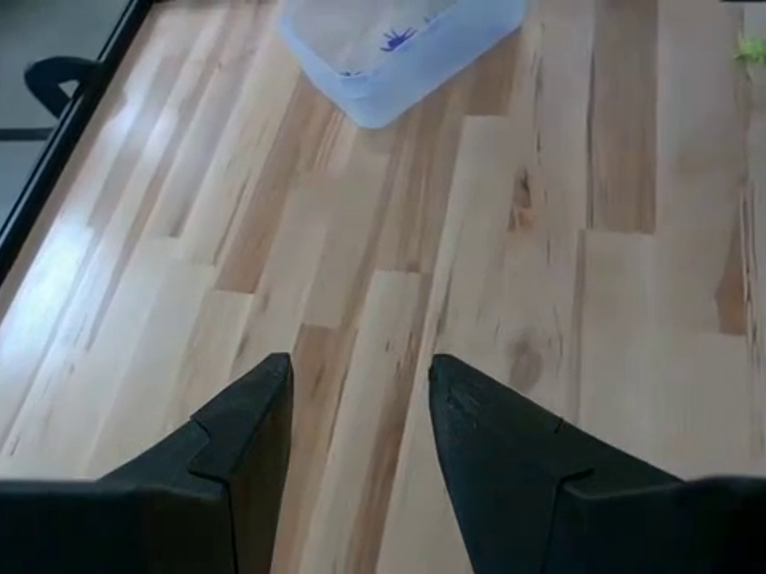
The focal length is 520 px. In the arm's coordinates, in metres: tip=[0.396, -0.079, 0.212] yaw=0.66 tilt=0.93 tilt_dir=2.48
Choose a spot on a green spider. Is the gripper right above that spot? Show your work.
Green spider: at (757, 50)
Spot straight below the gripper: (459, 516)
Gap right in the image ≈ 0.243 m
Gap up in the image ≈ 0.290 m
Image right, in the arm's axes = (cos(yaw), sin(yaw)) = (cos(0.66), sin(0.66)) = (0.790, 0.613)
Image up, in the arm's axes = (-sin(yaw), cos(yaw)) = (-0.613, 0.790)
Move = gap right * image right + gap up * image up = 0.243 * (0.790, 0.613) + 0.290 * (-0.613, 0.790) = (0.014, 0.378) m
Goal = tip + move = (0.396, -0.079) + (0.014, 0.378) = (0.410, 0.299) m
Length of the move = sqrt(0.014^2 + 0.378^2) = 0.378 m
Lined up (within 0.02 m)? 0.378 >= 0.02, so no
